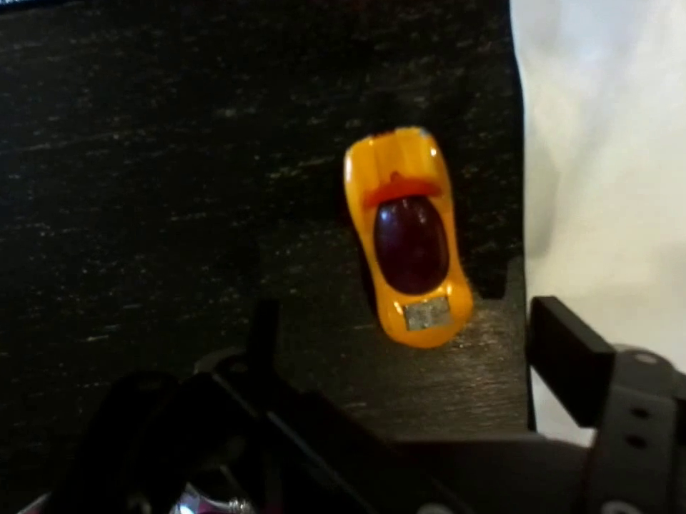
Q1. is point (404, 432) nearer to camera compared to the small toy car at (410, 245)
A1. No.

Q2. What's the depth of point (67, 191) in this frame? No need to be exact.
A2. Around 17 cm.

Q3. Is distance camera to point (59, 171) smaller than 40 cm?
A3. Yes.

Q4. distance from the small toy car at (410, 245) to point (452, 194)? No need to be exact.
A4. Around 3 cm.

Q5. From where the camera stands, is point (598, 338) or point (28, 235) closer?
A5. Point (598, 338).

